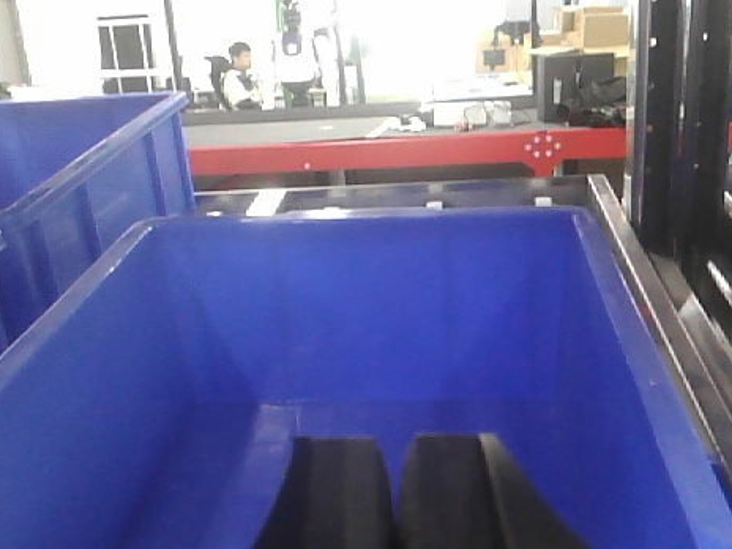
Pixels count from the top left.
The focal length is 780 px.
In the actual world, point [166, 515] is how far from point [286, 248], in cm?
21.1 cm

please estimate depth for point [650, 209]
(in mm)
902 mm

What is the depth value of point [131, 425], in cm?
54.8 cm

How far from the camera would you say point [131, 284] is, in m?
0.565 m

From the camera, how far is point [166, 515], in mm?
542 mm

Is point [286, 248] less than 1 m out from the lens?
yes

